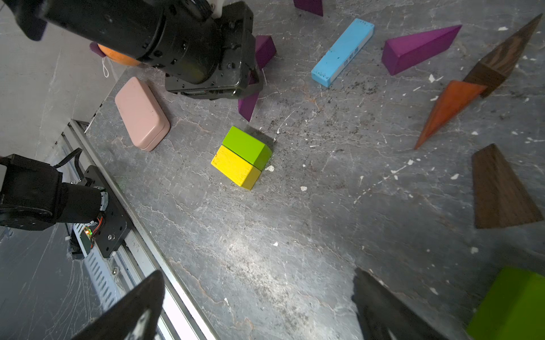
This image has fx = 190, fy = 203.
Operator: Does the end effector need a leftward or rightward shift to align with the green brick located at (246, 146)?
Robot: Left, I think.
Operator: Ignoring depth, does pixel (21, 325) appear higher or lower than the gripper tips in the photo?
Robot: In the photo, pixel (21, 325) appears lower than the gripper tips.
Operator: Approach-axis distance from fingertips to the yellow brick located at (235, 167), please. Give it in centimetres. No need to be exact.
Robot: About 16 centimetres.
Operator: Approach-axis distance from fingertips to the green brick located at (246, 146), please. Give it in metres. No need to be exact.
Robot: Still 0.17 metres.
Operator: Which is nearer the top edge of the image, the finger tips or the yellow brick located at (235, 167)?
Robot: The yellow brick located at (235, 167) is closer to the top edge than the finger tips.
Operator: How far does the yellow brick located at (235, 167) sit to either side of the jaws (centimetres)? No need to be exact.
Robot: Roughly 4 centimetres to the left.
